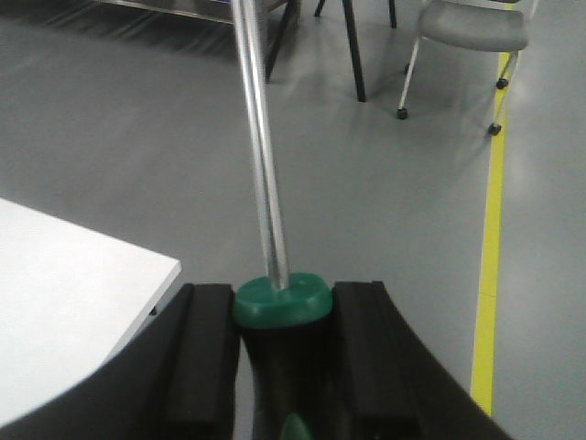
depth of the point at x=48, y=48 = 2.70 meters.
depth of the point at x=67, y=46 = 2.72 meters.
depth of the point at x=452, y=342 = 1.36 meters.
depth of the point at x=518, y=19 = 2.05 meters.
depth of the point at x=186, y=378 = 0.08 meters.
